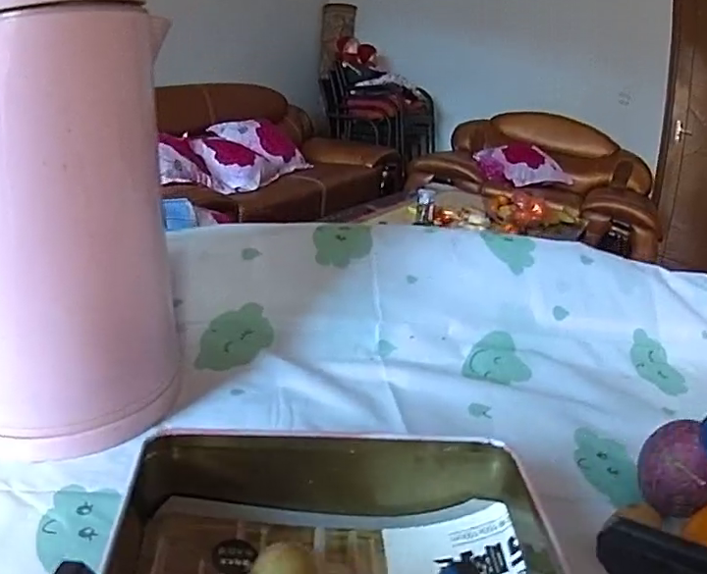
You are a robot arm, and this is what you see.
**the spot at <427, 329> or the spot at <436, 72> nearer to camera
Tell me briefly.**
The spot at <427, 329> is the nearer one.

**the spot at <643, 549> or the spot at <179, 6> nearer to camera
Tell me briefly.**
The spot at <643, 549> is the nearer one.

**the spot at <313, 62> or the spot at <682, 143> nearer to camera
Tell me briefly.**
The spot at <682, 143> is the nearer one.

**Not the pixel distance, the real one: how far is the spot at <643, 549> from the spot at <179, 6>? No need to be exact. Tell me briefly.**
The distance is about 3.6 m.

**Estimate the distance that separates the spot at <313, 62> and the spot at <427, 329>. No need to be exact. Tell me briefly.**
It comes to 4.4 m.

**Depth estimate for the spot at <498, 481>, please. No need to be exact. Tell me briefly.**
Close to 0.2 m.

